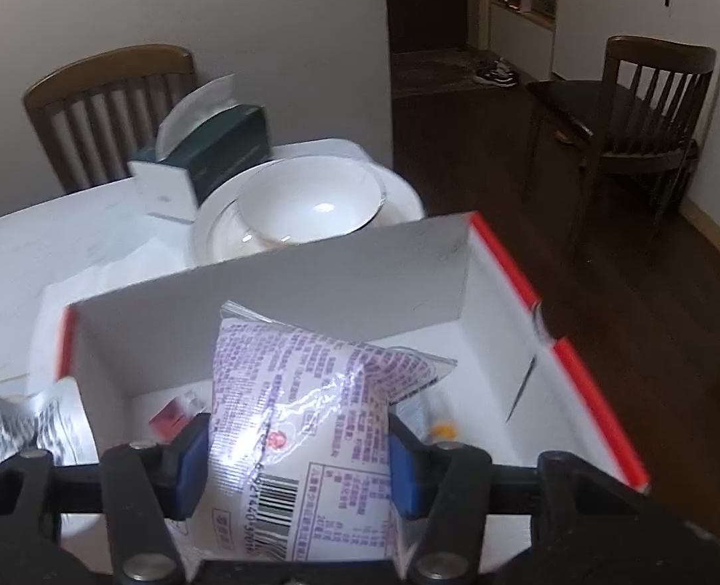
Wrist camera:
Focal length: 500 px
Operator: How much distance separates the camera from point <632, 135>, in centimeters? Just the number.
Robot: 124.0
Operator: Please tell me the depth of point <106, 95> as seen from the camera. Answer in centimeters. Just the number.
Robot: 103.7
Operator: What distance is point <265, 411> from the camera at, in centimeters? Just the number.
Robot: 11.9
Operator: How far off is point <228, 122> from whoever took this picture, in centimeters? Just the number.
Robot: 50.8
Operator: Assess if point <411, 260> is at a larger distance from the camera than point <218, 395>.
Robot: yes
